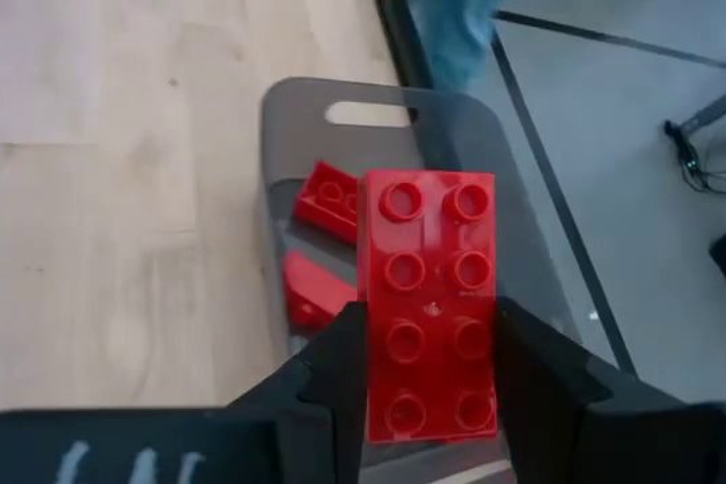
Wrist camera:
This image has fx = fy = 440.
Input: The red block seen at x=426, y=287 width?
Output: 2.9 centimeters
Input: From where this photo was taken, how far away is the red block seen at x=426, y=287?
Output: 10.0 centimeters
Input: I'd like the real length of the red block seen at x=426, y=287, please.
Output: 6.1 centimeters
